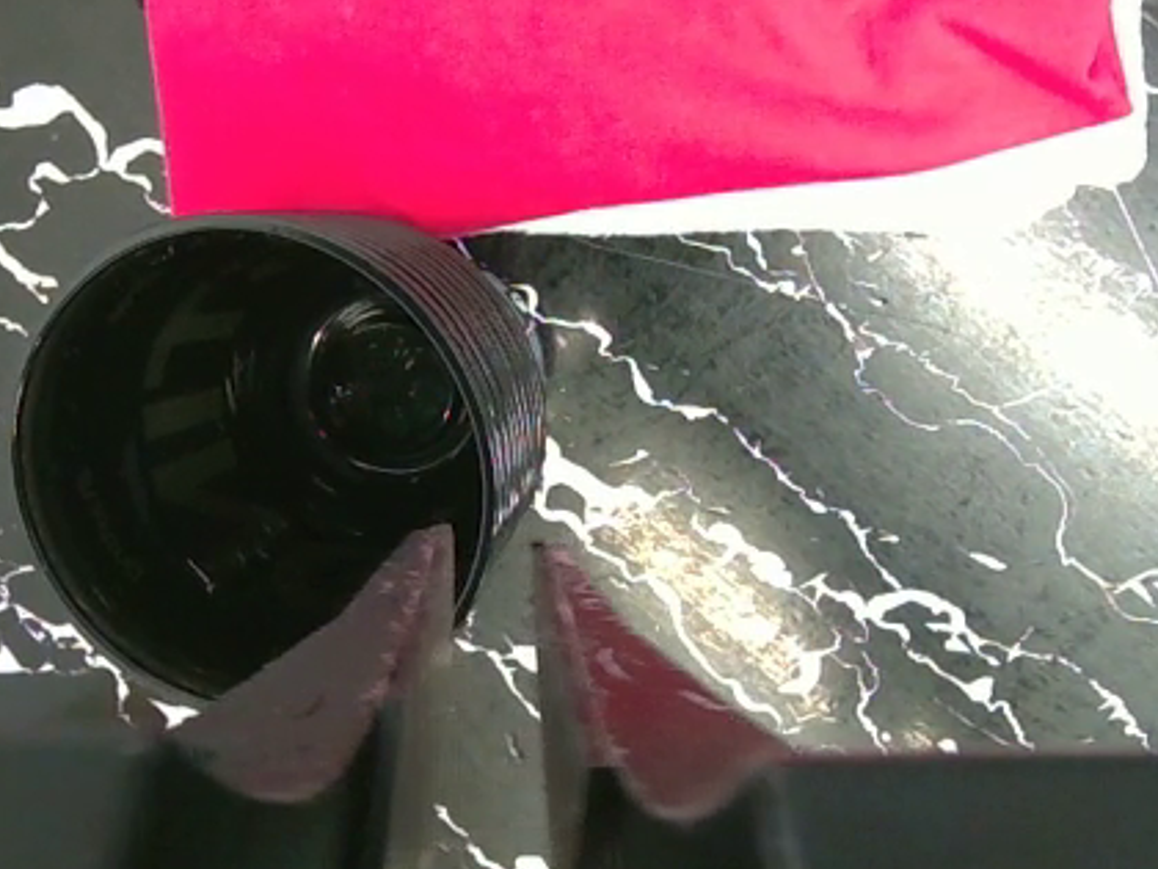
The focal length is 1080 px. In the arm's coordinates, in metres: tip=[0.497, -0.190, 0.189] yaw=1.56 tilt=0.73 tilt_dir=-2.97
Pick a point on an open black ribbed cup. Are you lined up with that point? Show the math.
Open black ribbed cup: pixel (257, 445)
Going straight down, the gripper lands at: (595, 404)
Offset right in the image: about -0.069 m
Offset up in the image: about -0.001 m
Image right, in the arm's axes = (cos(yaw), sin(yaw)) = (cos(1.56), sin(1.56)) = (0.011, 1.000)
Image up, in the arm's axes = (-sin(yaw), cos(yaw)) = (-1.000, 0.011)
Move = offset right * image right + offset up * image up = -0.069 * (0.011, 1.000) + (-0.001) * (-1.000, 0.011) = (0.000, -0.069) m
Goal = tip + move = (0.497, -0.190) + (0.000, -0.069) = (0.497, -0.259) m
Length of the move = sqrt(0.000^2 + (-0.069)^2) = 0.069 m
Lined up (within 0.02 m)? 0.069 >= 0.02, so no
